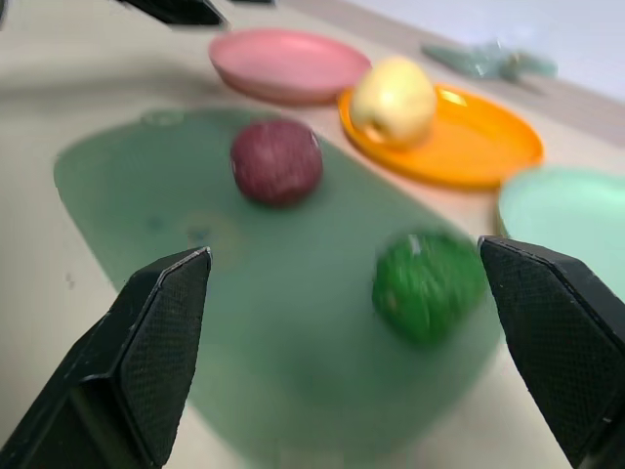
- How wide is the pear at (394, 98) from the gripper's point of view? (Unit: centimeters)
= 7.1
